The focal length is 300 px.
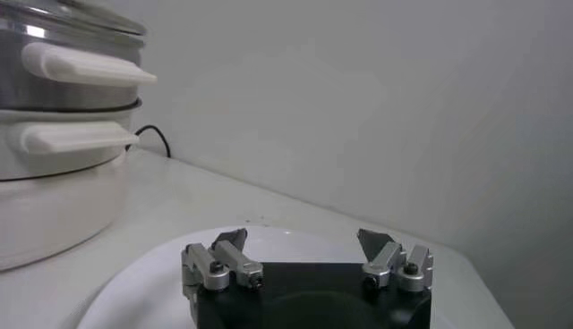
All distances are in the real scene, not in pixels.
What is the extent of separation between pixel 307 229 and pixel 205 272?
0.342 metres

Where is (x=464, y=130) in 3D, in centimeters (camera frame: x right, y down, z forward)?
(28.3, -6.1, 47.8)

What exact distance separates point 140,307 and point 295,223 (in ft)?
0.911

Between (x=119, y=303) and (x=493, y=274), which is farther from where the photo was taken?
(x=493, y=274)

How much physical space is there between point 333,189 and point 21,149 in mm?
447

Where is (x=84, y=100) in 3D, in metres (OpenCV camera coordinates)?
(-0.177, -0.058, 0.253)

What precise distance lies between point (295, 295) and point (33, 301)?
23.8cm

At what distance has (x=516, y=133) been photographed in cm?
45.9

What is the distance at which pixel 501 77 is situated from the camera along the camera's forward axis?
448 millimetres

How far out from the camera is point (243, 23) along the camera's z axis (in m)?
0.544

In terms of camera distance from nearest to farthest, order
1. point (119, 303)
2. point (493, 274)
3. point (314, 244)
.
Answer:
point (119, 303)
point (314, 244)
point (493, 274)

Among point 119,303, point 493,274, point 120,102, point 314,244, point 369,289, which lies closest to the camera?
point 369,289

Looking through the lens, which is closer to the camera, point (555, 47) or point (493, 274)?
point (555, 47)

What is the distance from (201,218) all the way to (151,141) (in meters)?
0.307

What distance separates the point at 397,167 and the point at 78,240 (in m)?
0.466

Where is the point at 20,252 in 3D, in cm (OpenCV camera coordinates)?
(-23.4, 7.3, 25.5)

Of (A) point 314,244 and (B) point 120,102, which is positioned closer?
(B) point 120,102

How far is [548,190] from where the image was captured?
0.465 m

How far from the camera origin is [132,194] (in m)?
0.446

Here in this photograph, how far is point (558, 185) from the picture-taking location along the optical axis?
0.459 meters

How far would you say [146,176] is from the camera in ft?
1.701

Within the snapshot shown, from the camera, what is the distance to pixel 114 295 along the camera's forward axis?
23.0 cm

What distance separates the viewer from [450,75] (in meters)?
0.467
